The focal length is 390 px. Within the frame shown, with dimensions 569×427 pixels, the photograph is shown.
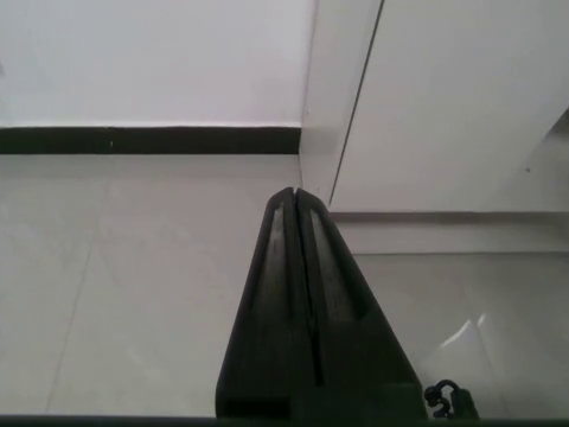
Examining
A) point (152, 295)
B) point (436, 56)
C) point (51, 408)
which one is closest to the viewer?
point (436, 56)

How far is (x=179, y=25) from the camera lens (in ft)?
1.930

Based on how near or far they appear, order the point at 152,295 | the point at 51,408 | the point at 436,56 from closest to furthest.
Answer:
the point at 436,56, the point at 51,408, the point at 152,295

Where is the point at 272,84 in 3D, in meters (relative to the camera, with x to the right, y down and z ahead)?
(-0.023, -0.224, 0.681)

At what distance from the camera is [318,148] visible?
0.590 meters

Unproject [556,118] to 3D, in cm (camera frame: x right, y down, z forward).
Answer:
(30.7, -10.8, 45.6)

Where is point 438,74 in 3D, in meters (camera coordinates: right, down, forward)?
(0.153, -0.139, 0.399)

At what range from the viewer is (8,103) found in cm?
65.9

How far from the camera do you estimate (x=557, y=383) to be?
598mm

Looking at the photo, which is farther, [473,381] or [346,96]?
[473,381]

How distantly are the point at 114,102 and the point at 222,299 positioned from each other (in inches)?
15.64

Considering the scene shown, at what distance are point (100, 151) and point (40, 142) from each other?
109mm

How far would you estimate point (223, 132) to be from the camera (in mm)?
740

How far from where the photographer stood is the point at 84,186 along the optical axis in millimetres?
709

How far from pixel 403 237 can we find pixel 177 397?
1.462ft

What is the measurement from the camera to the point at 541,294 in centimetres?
68.0

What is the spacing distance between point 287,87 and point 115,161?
36.3 cm

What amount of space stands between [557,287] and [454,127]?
427 mm

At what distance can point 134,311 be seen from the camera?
1.937ft

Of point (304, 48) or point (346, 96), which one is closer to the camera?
point (346, 96)

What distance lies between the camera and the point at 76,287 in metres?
0.603

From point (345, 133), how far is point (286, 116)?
0.997ft

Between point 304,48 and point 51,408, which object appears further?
point 304,48
